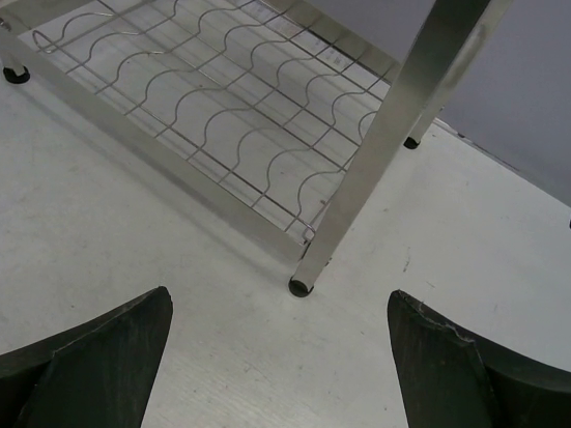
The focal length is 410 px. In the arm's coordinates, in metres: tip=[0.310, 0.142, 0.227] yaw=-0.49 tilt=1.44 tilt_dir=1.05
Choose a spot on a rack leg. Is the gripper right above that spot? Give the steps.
Rack leg: pixel (455, 21)
Where the gripper would land: (231, 408)
Error right in the picture: about 0.059 m
Error up in the picture: about 0.105 m
Picture right, in the arm's axes = (cos(yaw), sin(yaw)) = (cos(-0.49), sin(-0.49)) = (0.882, -0.471)
Picture up, in the arm's axes = (-sin(yaw), cos(yaw)) = (0.471, 0.882)
Move = error right * picture right + error up * picture up = 0.059 * (0.882, -0.471) + 0.105 * (0.471, 0.882) = (0.101, 0.065) m
Goal = tip + move = (0.310, 0.142) + (0.101, 0.065) = (0.411, 0.207) m
Distance to move = sqrt(0.101^2 + 0.065^2) = 0.120 m
Lined up (within 0.02 m)? 0.120 >= 0.02, so no
